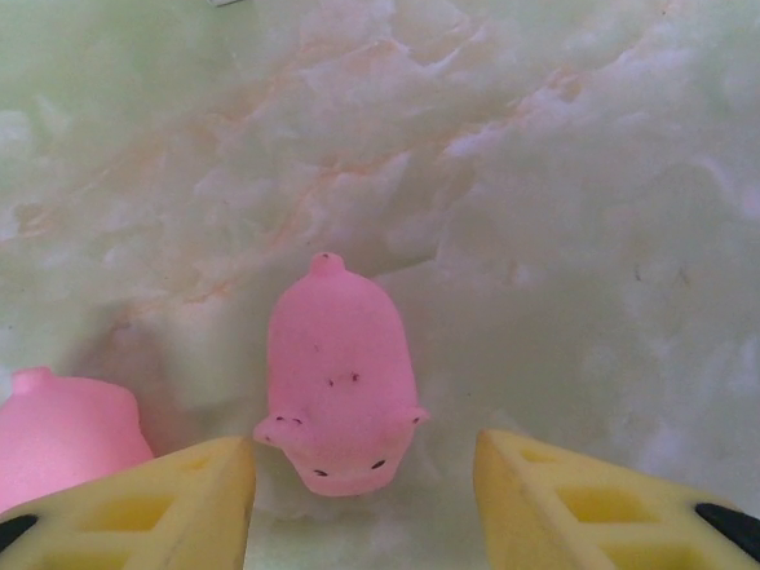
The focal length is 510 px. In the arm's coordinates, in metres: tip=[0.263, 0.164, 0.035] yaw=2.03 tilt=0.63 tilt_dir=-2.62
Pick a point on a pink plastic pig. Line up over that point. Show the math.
Pink plastic pig: pixel (344, 409)
Spot straight below the gripper: (365, 455)
Gap right in the picture ≈ -0.004 m
Gap up in the picture ≈ 0.008 m
Picture right, in the arm's axes = (cos(yaw), sin(yaw)) = (cos(2.03), sin(2.03)) = (-0.443, 0.896)
Picture up, in the arm's axes = (-sin(yaw), cos(yaw)) = (-0.896, -0.443)
Move = gap right × picture right + gap up × picture up = -0.004 × (-0.443, 0.896) + 0.008 × (-0.896, -0.443) = (-0.005, -0.007) m
Target = tip + move = (0.263, 0.164) + (-0.005, -0.007) = (0.258, 0.157) m
Length of the move = √((-0.005)² + (-0.007)²) = 0.009 m
Lined up before moving (within 0.02 m)? 0.009 < 0.02, so yes
